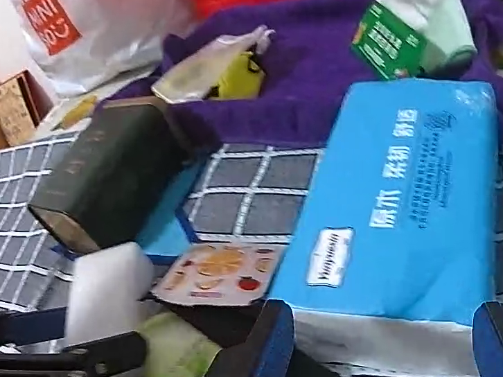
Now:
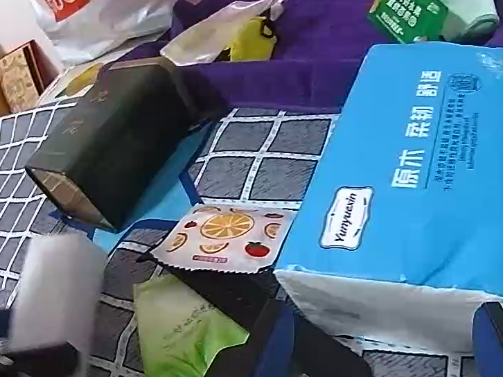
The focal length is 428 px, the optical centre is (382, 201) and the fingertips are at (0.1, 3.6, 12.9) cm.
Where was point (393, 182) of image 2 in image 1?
[371, 222]
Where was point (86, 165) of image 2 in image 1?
[85, 204]
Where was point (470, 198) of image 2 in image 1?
[442, 235]
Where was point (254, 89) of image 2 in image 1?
[243, 125]
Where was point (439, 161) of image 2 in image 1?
[414, 201]
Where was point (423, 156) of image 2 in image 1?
[399, 196]
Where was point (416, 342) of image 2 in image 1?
[399, 366]
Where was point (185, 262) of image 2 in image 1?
[183, 299]
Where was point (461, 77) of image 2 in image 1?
[436, 116]
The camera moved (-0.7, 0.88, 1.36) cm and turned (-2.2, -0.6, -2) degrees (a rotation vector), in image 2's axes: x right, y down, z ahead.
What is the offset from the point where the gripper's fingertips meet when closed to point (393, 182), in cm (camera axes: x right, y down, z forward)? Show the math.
In image 1: (371, 222)
Lens distortion: small
Corrected for the turn = (371, 222) rotated by (2.2, 0.6, 2) degrees = (375, 205)
Shift in y = 205 - 182 = 23 px
Pixels from centre = 205 - 201 = 4 px
Depth = (focal length * move down - pixels from centre * move ahead) / shift = (428 * 0.88 - 4 * 1.36) / 23 = (376.64 - 5.44) / 23 = 371.2 / 23 = 16.1 cm
Right of the camera = (x - centre x) * depth / focal length = (393 - 382) * 16.1 / 428 = 0.4 cm
Down from the camera = (y - centre y) * depth / focal length = (182 - 201) * 16.1 / 428 = -0.7 cm
From the fingertips = (right, down, depth) - fingertips = (0.4, -0.7, 16.1) - (0.1, 3.6, 12.9) = (0.3, -4.3, 3.2) cm
If I closed now, would that point be between the fingertips? no
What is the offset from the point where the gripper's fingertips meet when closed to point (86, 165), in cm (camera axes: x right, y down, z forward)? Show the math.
In image 1: (85, 204)
Lens distortion: too large to triangulate
Estimated depth ~ 22.0 cm
Right of the camera ~ -18.6 cm
Down from the camera ~ -2.2 cm
From the fingertips = (right, down, depth) - fingertips = (-18.6, -2.2, 22.0) - (0.1, 3.6, 12.9) = (-18.7, -5.8, 9.1) cm
If I closed now, would that point be between the fingertips? no
